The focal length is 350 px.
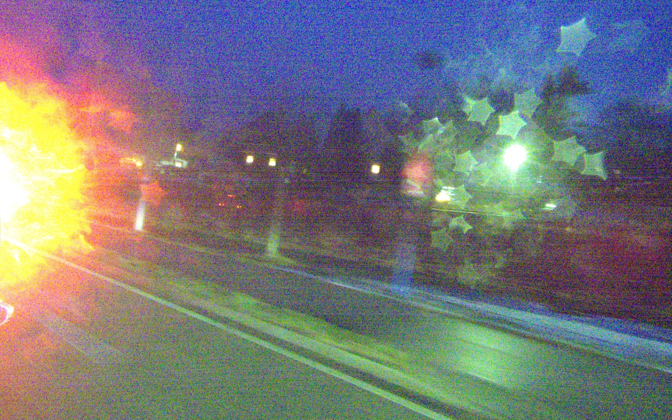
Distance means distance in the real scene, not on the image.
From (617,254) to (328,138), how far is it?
12169 millimetres

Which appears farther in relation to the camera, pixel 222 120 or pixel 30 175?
pixel 30 175

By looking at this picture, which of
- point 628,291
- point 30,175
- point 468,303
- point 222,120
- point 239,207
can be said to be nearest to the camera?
point 468,303

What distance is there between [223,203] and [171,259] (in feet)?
37.1

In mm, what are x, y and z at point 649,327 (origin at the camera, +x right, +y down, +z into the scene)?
(9215, 3082, 10205)

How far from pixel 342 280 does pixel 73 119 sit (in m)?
9.73

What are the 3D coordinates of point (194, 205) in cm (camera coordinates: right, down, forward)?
(-816, -76, 1961)

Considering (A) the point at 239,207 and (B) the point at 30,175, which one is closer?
(A) the point at 239,207

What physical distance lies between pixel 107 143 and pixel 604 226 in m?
18.6

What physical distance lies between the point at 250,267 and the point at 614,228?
14.1 metres

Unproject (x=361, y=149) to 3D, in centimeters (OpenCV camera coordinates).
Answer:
(270, -762, 3938)

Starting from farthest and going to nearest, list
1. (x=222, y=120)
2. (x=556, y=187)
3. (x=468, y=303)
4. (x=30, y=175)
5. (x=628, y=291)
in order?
(x=556, y=187), (x=30, y=175), (x=628, y=291), (x=222, y=120), (x=468, y=303)

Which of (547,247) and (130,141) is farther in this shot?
(547,247)

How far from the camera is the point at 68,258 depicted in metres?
7.17

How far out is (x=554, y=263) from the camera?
14118 mm

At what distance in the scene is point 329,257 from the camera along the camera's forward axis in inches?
647

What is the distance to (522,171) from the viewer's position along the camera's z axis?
34479 mm

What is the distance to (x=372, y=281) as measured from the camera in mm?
10266

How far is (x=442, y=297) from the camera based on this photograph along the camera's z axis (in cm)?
932

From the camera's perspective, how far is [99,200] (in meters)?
21.5

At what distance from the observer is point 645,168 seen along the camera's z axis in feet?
223

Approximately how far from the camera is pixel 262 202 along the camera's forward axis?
18501mm

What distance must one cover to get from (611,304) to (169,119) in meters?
18.3
